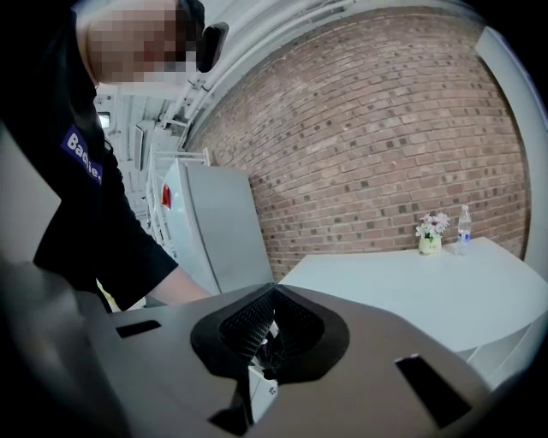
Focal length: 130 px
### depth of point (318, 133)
708 mm.

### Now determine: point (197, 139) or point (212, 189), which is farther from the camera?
Point (197, 139).

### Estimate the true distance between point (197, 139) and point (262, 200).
1535 mm.

